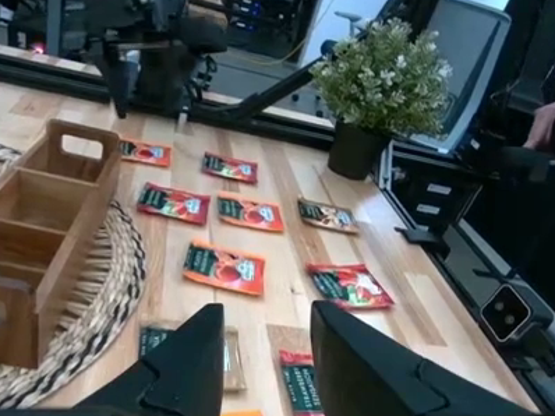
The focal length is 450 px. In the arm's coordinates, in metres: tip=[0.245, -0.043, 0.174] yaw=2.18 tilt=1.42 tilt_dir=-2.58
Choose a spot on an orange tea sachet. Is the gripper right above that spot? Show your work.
Orange tea sachet: at (222, 268)
Where the gripper would land: below the picture
Error right in the picture ~ 0.022 m
Error up in the picture ~ 0.271 m
Picture right, in the arm's axes = (cos(yaw), sin(yaw)) = (cos(2.18), sin(2.18)) = (-0.572, 0.820)
Picture up, in the arm's axes = (-sin(yaw), cos(yaw)) = (-0.820, -0.572)
Move = error right * picture right + error up * picture up = 0.022 * (-0.572, 0.820) + 0.271 * (-0.820, -0.572) = (-0.235, -0.137) m
New position = tip + move = (0.245, -0.043) + (-0.235, -0.137) = (0.010, -0.180) m
Length of the move = sqrt((-0.235)**2 + (-0.137)**2) = 0.272 m
Lined up (within 0.02 m)? 0.272 >= 0.02, so no
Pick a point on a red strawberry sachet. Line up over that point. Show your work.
Red strawberry sachet: at (181, 205)
Where the gripper would land: below the picture
Error right in the picture ~ -0.027 m
Error up in the picture ~ 0.368 m
Picture right, in the arm's axes = (cos(yaw), sin(yaw)) = (cos(2.18), sin(2.18)) = (-0.572, 0.820)
Picture up, in the arm's axes = (-sin(yaw), cos(yaw)) = (-0.820, -0.572)
Move = error right * picture right + error up * picture up = -0.027 * (-0.572, 0.820) + 0.368 * (-0.820, -0.572) = (-0.286, -0.233) m
New position = tip + move = (0.245, -0.043) + (-0.286, -0.233) = (-0.041, -0.276) m
Length of the move = sqrt((-0.286)**2 + (-0.233)**2) = 0.369 m
Already lined up (within 0.02 m)? 0.369 >= 0.02, so no
